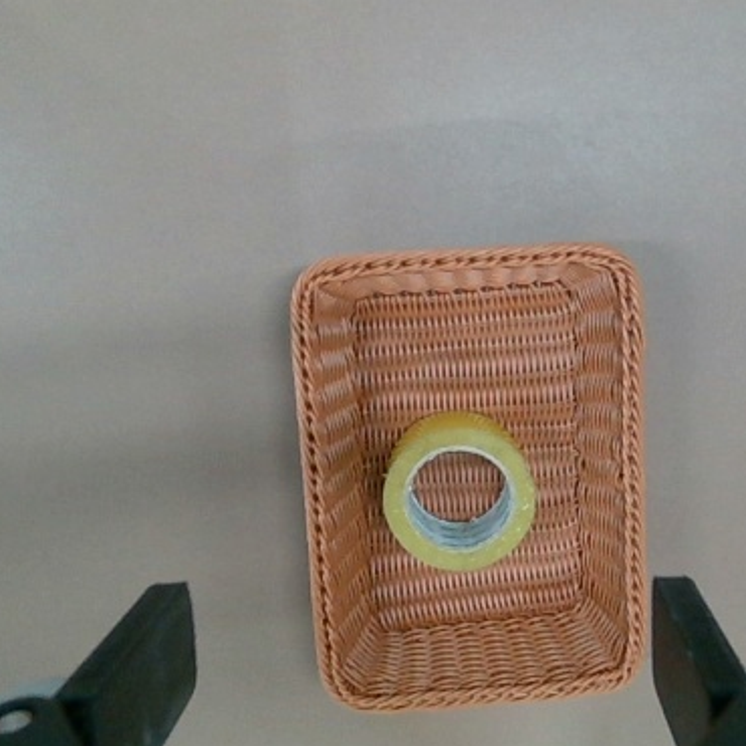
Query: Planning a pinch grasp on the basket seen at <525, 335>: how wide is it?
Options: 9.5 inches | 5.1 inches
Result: 9.5 inches
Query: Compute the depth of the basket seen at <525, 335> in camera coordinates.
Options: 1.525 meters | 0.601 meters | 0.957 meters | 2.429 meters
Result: 0.601 meters
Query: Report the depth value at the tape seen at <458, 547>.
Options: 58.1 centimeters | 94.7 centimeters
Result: 58.1 centimeters
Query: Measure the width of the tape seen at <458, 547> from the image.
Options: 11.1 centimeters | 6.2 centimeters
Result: 11.1 centimeters
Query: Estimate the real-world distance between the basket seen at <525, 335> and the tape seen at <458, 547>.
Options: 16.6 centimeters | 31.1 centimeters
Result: 16.6 centimeters
